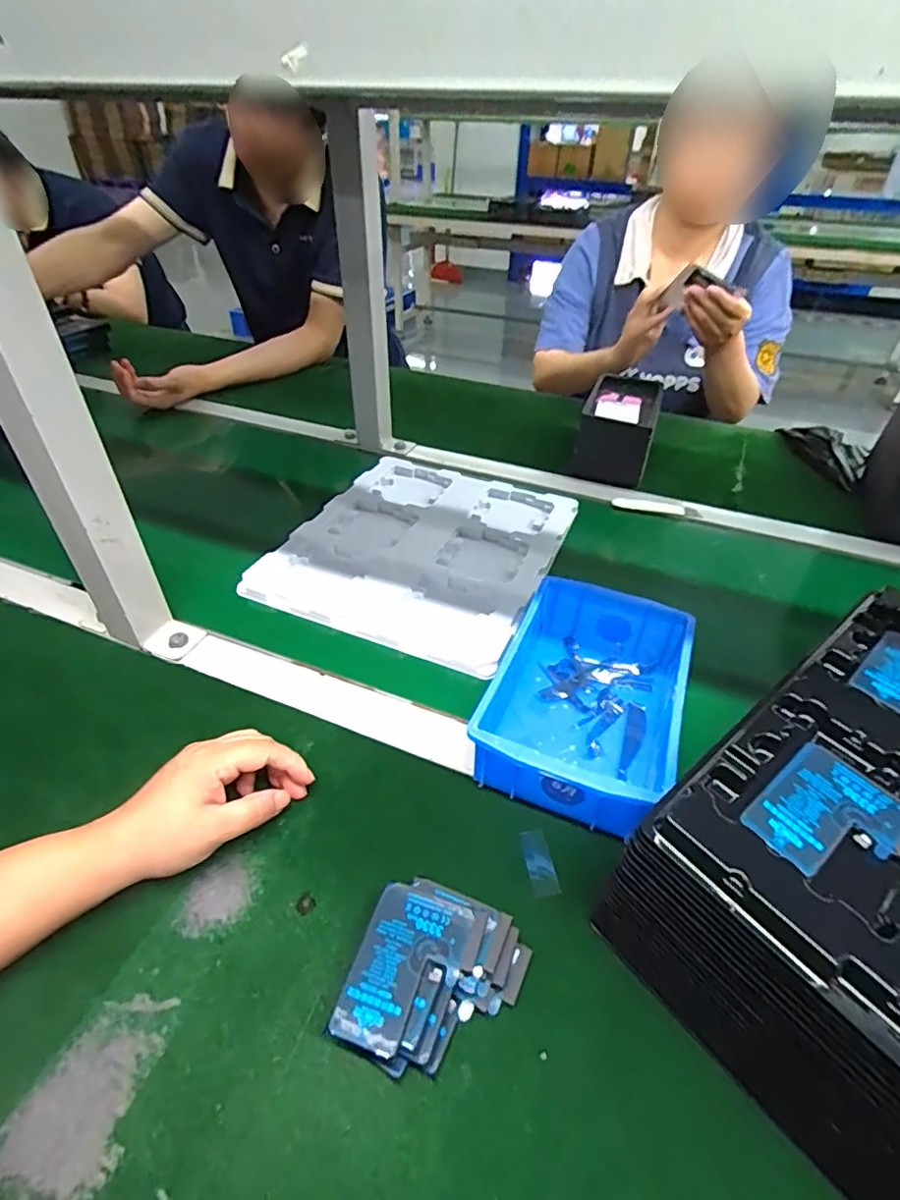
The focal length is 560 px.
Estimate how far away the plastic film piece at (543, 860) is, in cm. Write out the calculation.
Edges: (529, 831), (549, 897)
Actual size ≈ 4.5 cm
Size in the image = √((549 - 529)² + (897 - 831)²) = 69 px
Distance from the camera = focal length · actual size / size in the image = 560 · 4.5 / 69 = 36.5 cm
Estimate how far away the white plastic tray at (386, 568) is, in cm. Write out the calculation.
Edges: (243, 572), (500, 660)
Actual size ≈ 30.6 cm
Size in the image = √((500 - 243)² + (660 - 572)²) = 272 px
Distance from the camera = focal length · actual size / size in the image = 560 · 30.6 / 272 = 63.0 cm
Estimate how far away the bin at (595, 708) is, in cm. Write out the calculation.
Edges: (632, 595), (548, 812)
Actual size ≈ 18.1 cm
Size in the image = √((632 - 548)² + (812 - 595)²) = 233 px
Distance from the camera = focal length · actual size / size in the image = 560 · 18.1 / 233 = 43.5 cm
